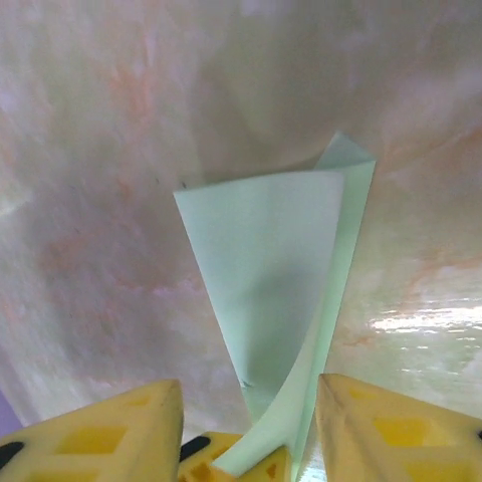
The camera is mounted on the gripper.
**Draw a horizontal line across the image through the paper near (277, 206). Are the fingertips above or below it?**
below

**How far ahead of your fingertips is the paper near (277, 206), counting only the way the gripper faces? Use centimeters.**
about 6.5 centimetres

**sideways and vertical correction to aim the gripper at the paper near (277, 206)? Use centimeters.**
1.1 centimetres right, 2.4 centimetres up

